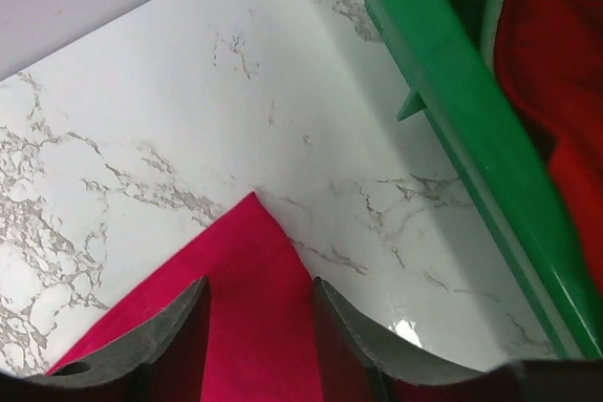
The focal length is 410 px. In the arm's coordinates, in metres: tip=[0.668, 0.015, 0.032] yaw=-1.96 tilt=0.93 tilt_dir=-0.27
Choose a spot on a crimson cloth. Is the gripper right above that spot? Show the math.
Crimson cloth: at (547, 53)
Spot straight below the gripper: (263, 288)
Offset right in the image ≈ 0.080 m
Offset up in the image ≈ 0.063 m
Image right, in the arm's axes = (cos(yaw), sin(yaw)) = (cos(-1.96), sin(-1.96)) = (-0.379, -0.925)
Image up, in the arm's axes = (-sin(yaw), cos(yaw)) = (0.925, -0.379)
Move = offset right * image right + offset up * image up = 0.080 * (-0.379, -0.925) + 0.063 * (0.925, -0.379) = (0.028, -0.098) m
Target = tip + move = (0.668, 0.015) + (0.028, -0.098) = (0.696, -0.083) m
Distance to move = sqrt(0.028^2 + (-0.098)^2) = 0.102 m
Lined up (within 0.02 m)? 0.102 >= 0.02, so no
